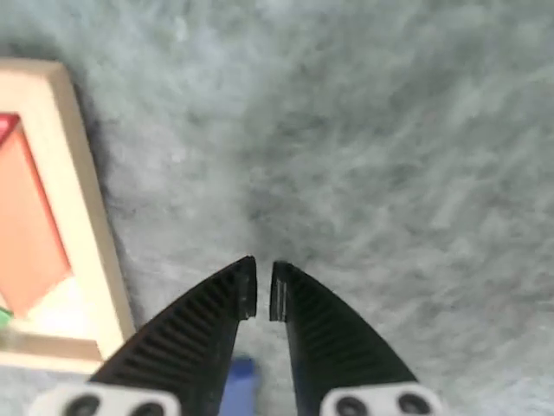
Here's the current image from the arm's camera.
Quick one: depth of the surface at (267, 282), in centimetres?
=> 12.8cm
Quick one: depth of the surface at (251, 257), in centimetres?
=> 11.9cm
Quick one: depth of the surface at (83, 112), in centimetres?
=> 9.6cm
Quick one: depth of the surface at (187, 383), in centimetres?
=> 8.0cm
